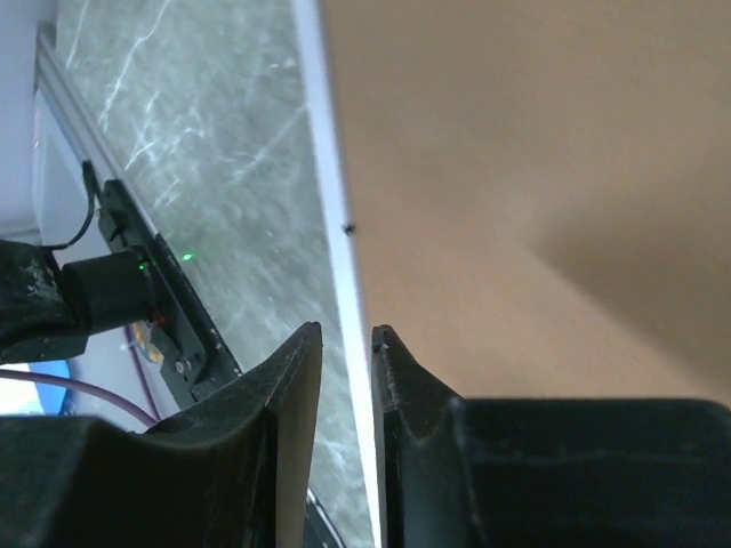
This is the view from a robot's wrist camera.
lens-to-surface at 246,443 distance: 6.2cm
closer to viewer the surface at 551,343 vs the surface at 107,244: the surface at 551,343
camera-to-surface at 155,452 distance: 4.2cm
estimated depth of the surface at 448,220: 21.8cm
